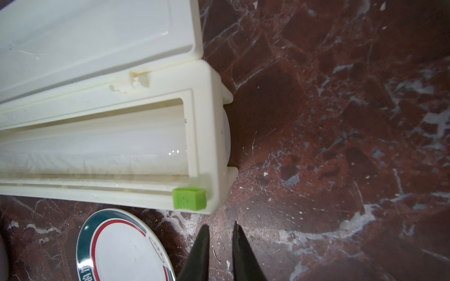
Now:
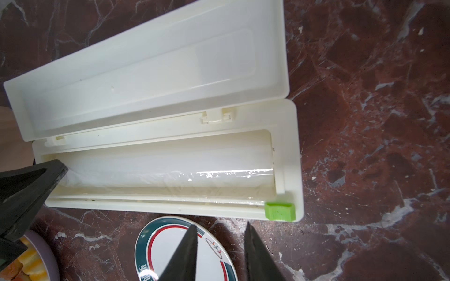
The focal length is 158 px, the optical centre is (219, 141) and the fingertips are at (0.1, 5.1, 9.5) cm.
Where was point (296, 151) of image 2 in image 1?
[209, 123]
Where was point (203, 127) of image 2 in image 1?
[117, 96]
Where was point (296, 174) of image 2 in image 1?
[210, 152]
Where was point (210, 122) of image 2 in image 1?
[121, 89]
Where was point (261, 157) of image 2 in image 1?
[176, 133]
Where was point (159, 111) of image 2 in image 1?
[79, 81]
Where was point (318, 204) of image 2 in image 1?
[269, 205]
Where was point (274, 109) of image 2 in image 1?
[186, 73]
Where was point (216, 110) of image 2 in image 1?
[124, 73]
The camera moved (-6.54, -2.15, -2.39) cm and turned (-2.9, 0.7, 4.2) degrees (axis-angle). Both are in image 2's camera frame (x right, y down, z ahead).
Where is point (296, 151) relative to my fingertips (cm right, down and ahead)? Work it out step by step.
Same point in image 1: (209, 123)
Lens distortion: small
Corrected for the turn = (209, 123) rotated by (2.9, -0.7, -4.2) degrees = (205, 116)
Parallax in x = 205 - 296 = -91 px
Pixels from centre = 205 - 219 = -14 px
Depth = (focal length * move right - pixels from centre * move ahead) / parallax = (158 * (-6.54) - (-14) * (-2.39)) / (-91) = (-1033.32 - 33.46) / (-91) = -1066.78 / (-91) = 11.7 cm
Right of the camera = (x - centre x) * depth / focal length = (296 - 219) * 11.7 / 158 = 5.7 cm
Down from the camera = (y - centre y) * depth / focal length = (151 - 141) * 11.7 / 158 = 0.7 cm
From the fingertips = (right, down, depth) - fingertips = (5.7, 0.7, 11.7) - (0.1, 5.1, 9.5) = (5.6, -4.4, 2.2) cm
Between the fingers? no
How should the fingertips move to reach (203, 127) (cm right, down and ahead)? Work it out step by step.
Same point in image 1: (117, 96)
Lens distortion: small
Corrected for the turn = (117, 96) rotated by (2.9, -0.7, -4.2) degrees = (109, 95)
Parallax in x = 109 - 203 = -94 px
Pixels from centre = 109 - 219 = -110 px
Depth = (focal length * move right - pixels from centre * move ahead) / parallax = (158 * (-6.54) - (-110) * (-2.39)) / (-94) = (-1033.32 - 262.9) / (-94) = -1296.22 / (-94) = 13.8 cm
Right of the camera = (x - centre x) * depth / focal length = (203 - 219) * 13.8 / 158 = -1.4 cm
Down from the camera = (y - centre y) * depth / focal length = (127 - 141) * 13.8 / 158 = -1.2 cm
From the fingertips = (right, down, depth) - fingertips = (-1.4, -1.2, 13.8) - (0.1, 5.1, 9.5) = (-1.5, -6.3, 4.3) cm
Between the fingers? no
